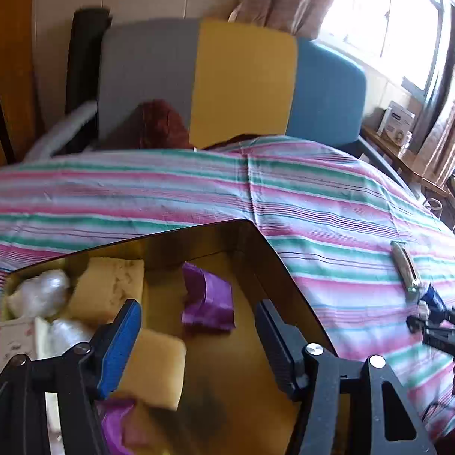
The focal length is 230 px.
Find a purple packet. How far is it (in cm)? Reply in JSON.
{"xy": [208, 299], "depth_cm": 19.2}
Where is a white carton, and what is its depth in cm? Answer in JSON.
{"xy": [13, 344], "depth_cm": 13.1}
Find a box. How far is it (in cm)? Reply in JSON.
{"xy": [281, 265], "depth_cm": 20.3}
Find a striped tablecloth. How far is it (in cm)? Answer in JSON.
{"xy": [165, 190], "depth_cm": 34.8}
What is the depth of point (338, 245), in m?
0.311
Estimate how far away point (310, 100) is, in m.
0.705
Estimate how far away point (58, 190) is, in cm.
33.9
